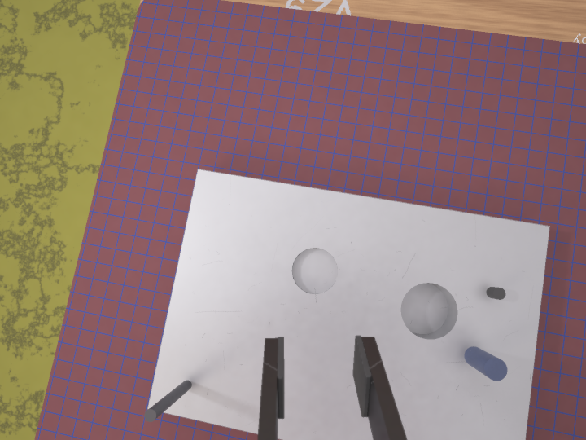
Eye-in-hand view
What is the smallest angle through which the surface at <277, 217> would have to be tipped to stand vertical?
90 degrees
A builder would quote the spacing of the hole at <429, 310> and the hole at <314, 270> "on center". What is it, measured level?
6 cm
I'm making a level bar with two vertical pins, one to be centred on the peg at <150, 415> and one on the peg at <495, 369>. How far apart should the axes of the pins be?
15 cm
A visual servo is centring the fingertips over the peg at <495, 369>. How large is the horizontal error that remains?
8 cm
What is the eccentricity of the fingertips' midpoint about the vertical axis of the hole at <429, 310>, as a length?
6 cm
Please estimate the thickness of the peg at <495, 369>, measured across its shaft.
1 cm
